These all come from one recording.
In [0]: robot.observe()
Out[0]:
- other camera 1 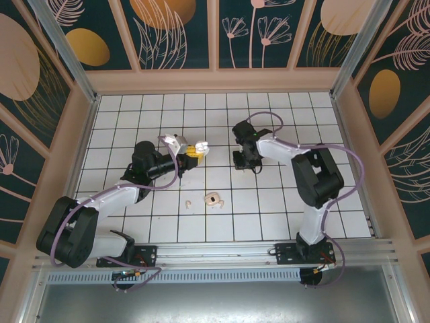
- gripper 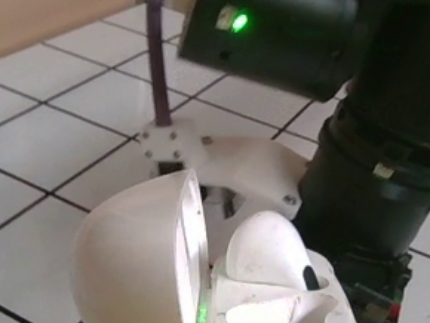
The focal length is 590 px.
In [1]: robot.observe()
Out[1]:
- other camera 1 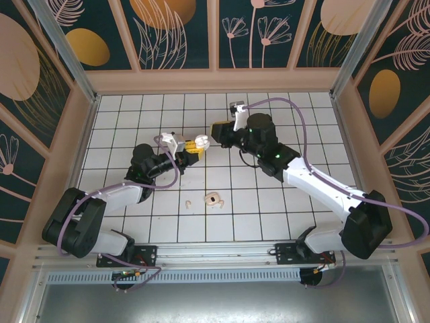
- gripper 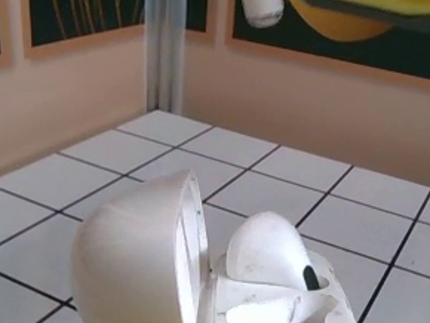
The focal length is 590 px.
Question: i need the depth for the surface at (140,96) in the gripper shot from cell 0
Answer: approx. 23.2 inches

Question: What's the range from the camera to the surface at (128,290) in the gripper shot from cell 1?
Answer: approx. 2.7 inches

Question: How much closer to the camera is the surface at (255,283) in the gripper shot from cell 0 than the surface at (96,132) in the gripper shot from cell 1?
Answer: 28.9 inches

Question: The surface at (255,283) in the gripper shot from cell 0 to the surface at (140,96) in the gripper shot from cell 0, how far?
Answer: approx. 20.3 inches

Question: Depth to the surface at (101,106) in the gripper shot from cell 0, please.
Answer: approx. 22.3 inches

